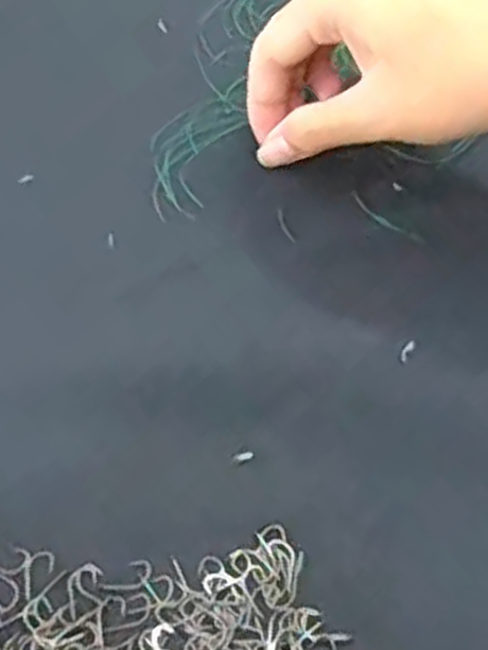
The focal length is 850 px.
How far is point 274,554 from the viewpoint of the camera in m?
0.240

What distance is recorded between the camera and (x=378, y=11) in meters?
0.257

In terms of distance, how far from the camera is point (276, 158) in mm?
312

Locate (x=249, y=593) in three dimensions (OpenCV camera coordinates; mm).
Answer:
(2, 71, 235)

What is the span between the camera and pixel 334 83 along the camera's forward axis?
0.321 meters

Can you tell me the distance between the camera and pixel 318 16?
10.76 inches

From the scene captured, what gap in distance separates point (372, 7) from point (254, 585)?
17.5 centimetres

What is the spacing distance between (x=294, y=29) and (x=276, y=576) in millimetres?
175

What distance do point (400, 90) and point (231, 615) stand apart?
162 mm

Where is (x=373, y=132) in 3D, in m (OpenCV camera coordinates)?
(0.043, -0.064, 0.275)

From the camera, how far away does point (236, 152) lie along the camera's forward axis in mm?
320

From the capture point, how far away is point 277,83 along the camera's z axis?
305 millimetres

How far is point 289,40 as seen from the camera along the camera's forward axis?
0.939ft

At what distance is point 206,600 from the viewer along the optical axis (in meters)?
0.234

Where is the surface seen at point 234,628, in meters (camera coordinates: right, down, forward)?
(-0.002, 0.078, 0.230)
